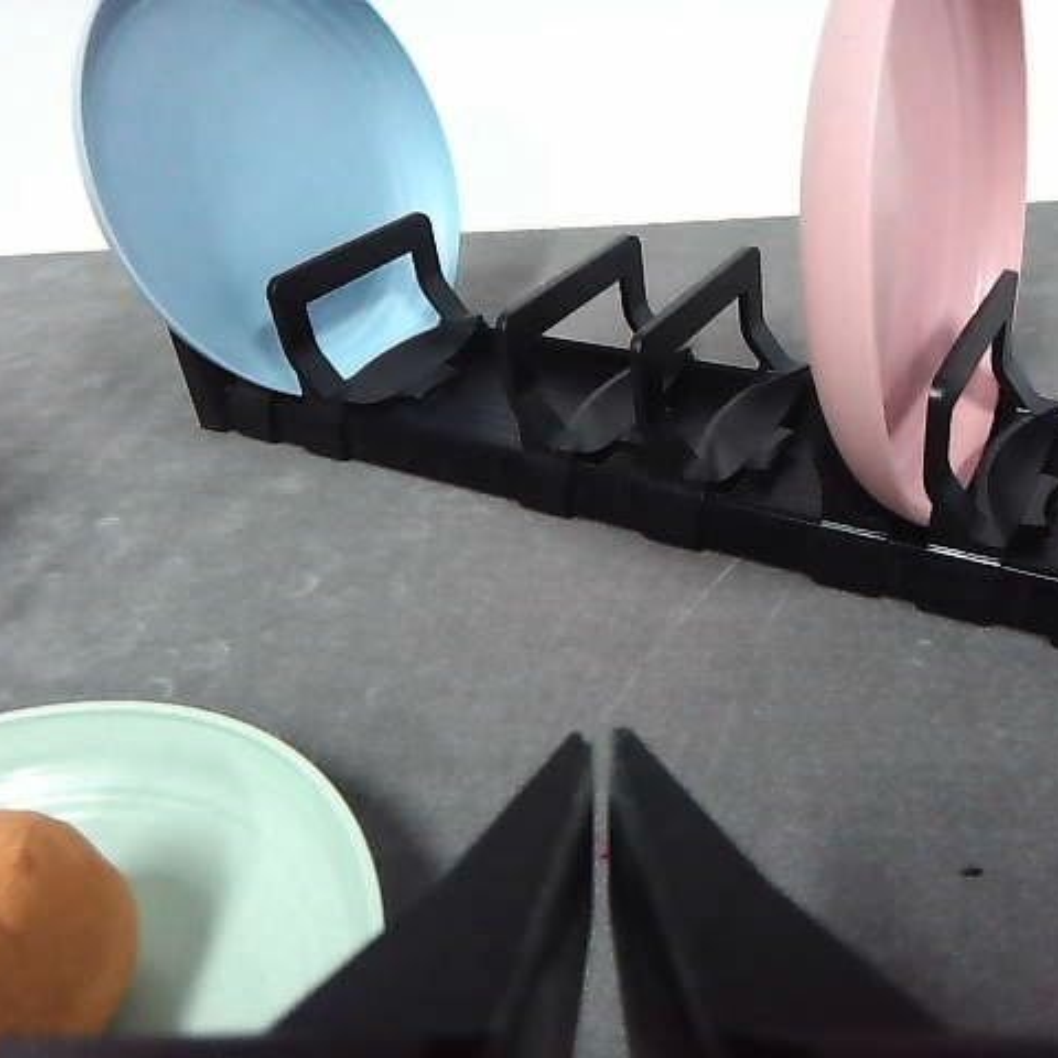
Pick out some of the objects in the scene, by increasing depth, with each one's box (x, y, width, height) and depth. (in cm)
pink plate: [802, 0, 225, 525], 34.7 cm
light blue plate: [77, 0, 384, 395], 44.4 cm

